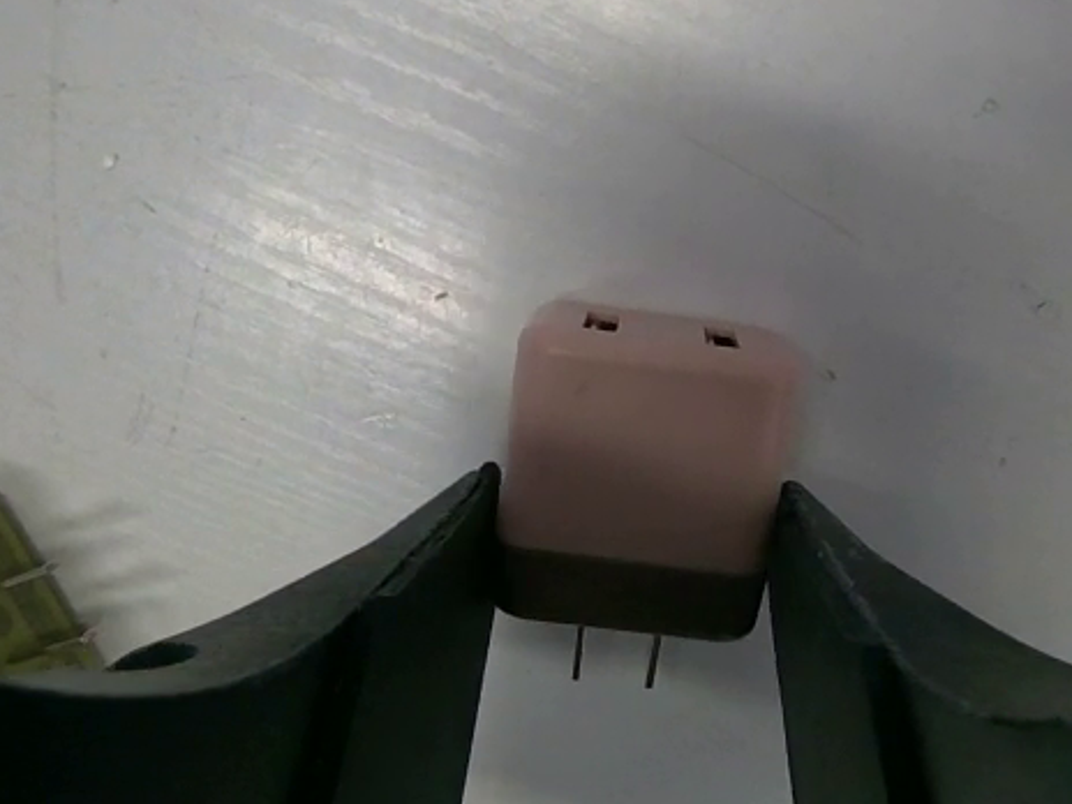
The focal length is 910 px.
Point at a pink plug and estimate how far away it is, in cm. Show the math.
Pixel: (654, 435)
Opposite edges: (624, 629), (669, 315)
Size in the image = sqrt((669 - 624)^2 + (629 - 315)^2) = 317 px
Actual size: about 4.8 cm
Distance = focal length * actual size / size in the image = 910 * 4.8 / 317 = 13.8 cm
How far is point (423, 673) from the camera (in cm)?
10.0
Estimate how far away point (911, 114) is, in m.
0.138
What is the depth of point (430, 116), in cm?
13.7
